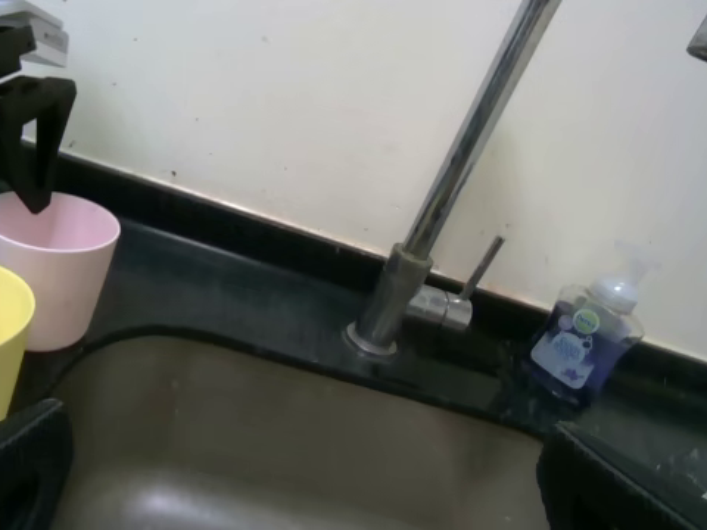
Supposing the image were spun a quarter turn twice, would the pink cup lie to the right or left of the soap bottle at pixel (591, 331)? right
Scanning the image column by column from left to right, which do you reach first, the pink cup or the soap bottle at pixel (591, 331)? the pink cup
